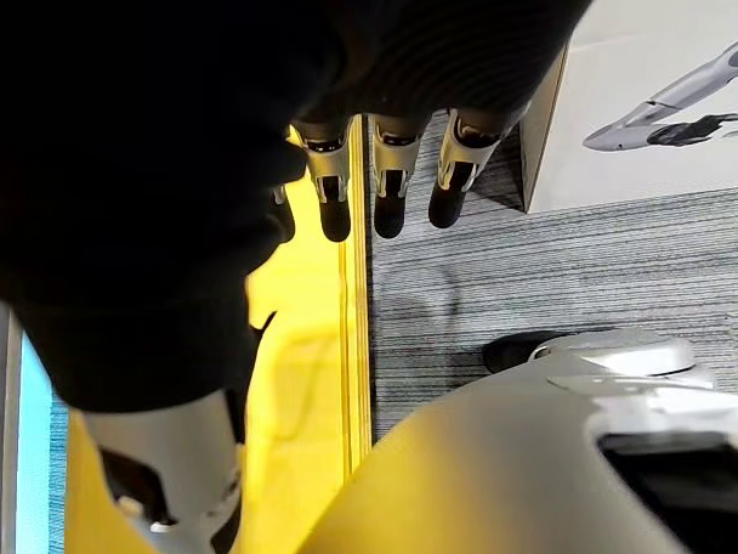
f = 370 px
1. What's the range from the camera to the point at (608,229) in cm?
51.0 cm
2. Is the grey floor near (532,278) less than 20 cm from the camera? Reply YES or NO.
NO
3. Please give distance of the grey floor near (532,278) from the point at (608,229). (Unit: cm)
11.9 cm
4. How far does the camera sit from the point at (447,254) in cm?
57.5 cm
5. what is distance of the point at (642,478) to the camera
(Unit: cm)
9.8 cm
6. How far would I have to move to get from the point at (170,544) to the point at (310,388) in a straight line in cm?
35.3 cm
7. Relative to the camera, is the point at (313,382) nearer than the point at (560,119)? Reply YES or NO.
NO
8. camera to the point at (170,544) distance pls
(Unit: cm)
6.2 cm
